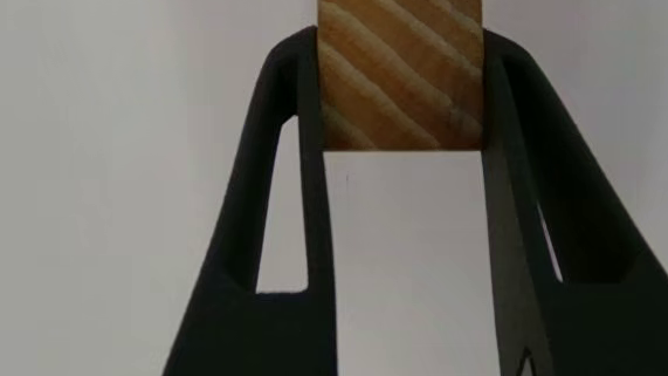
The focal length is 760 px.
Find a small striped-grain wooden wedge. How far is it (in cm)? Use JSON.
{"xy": [401, 38], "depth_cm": 11.6}
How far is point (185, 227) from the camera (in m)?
0.29
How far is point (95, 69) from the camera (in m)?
0.25
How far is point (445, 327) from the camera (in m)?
0.32
